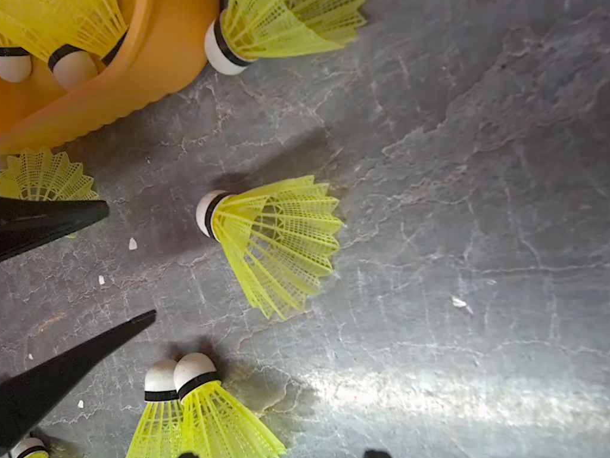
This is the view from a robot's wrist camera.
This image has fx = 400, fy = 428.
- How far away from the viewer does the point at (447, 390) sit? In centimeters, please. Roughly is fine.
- 19 cm
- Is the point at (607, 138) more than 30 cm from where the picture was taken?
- nope
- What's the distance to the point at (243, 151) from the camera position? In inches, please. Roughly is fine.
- 9 in
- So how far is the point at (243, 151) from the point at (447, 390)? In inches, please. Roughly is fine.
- 6 in
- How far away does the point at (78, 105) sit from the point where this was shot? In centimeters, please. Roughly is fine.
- 20 cm
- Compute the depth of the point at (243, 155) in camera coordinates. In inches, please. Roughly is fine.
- 9 in
